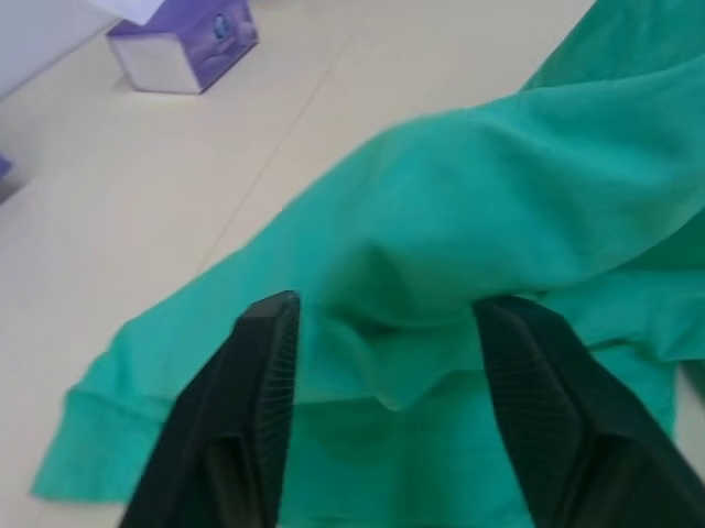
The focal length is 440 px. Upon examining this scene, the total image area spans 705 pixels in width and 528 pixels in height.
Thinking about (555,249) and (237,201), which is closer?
(555,249)

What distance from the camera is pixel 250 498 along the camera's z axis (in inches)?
2.57

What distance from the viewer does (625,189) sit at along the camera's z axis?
0.278ft

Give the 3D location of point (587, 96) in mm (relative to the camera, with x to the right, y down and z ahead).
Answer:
(49, -36, 91)

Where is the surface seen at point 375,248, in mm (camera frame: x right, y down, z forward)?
(4, -3, 89)

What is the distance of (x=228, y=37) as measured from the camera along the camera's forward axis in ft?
1.534

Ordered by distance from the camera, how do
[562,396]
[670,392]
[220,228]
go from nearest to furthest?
1. [562,396]
2. [670,392]
3. [220,228]

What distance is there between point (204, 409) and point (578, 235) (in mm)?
78

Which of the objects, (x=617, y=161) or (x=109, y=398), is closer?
(x=617, y=161)

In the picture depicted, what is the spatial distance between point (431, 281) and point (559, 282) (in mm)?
27

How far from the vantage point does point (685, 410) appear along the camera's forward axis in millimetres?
146

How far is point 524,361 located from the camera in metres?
0.074

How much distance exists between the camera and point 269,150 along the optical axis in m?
0.337

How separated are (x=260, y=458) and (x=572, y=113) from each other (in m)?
0.090

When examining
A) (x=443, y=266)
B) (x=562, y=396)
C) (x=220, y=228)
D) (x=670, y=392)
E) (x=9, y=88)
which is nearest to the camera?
(x=562, y=396)

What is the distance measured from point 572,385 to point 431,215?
0.131 ft

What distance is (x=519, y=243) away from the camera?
0.089 m

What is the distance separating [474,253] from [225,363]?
0.051 meters

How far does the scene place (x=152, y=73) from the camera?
0.443 m

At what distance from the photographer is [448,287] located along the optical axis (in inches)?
3.62

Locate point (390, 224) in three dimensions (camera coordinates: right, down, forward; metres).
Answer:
(0.007, -0.008, 0.088)

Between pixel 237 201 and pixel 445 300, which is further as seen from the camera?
pixel 237 201

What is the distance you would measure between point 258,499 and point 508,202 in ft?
0.231
